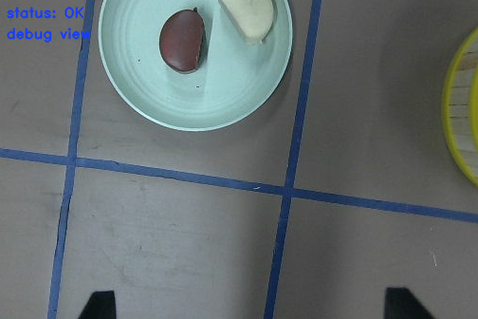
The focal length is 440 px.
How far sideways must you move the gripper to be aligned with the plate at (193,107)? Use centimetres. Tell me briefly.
Looks like 3.4 cm to the left.

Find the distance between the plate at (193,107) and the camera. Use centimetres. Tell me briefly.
Maybe 47.4 cm.

